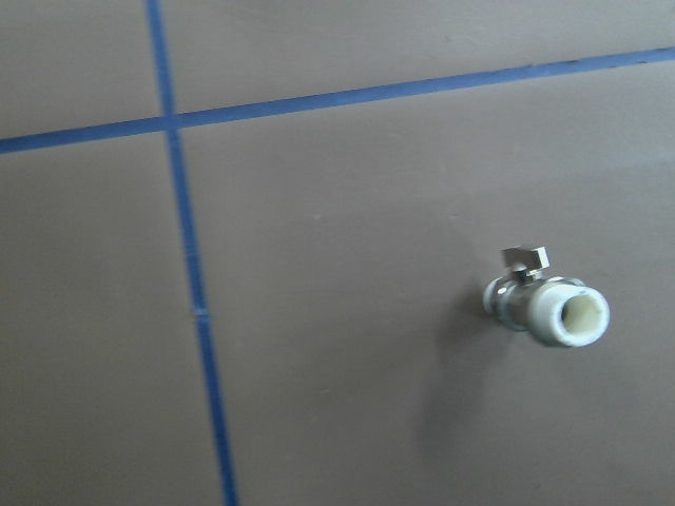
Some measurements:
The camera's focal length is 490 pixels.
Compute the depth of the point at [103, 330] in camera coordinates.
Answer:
33.9 cm
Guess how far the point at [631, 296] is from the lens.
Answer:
37.5 cm
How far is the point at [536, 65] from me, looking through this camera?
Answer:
36.9 cm
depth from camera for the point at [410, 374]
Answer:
35.9 cm
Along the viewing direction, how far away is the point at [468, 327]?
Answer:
36.3 cm
